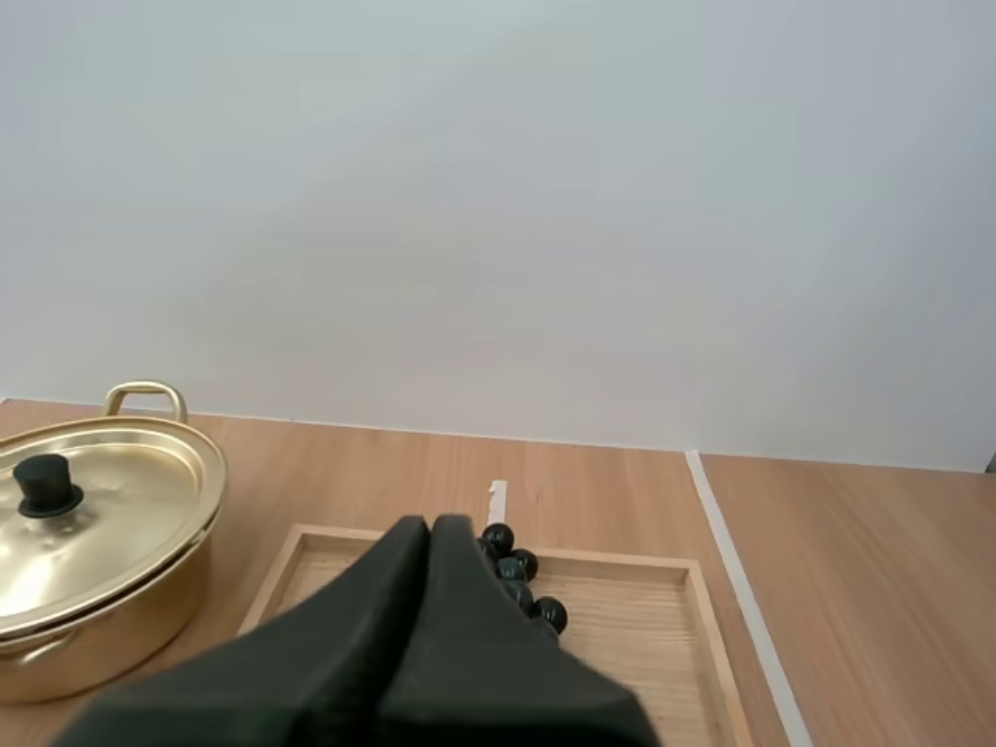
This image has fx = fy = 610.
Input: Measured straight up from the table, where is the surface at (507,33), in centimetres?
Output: Approximately 30.9 centimetres
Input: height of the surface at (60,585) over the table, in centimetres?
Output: Approximately 7.3 centimetres
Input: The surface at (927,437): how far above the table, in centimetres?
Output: Approximately 3.2 centimetres
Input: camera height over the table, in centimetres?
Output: Approximately 30.6 centimetres
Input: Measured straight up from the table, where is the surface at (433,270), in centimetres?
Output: Approximately 14.9 centimetres
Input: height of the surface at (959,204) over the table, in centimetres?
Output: Approximately 22.4 centimetres
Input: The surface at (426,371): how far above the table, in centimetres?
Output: Approximately 5.9 centimetres
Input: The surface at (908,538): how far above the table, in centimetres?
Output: Approximately 0.0 centimetres
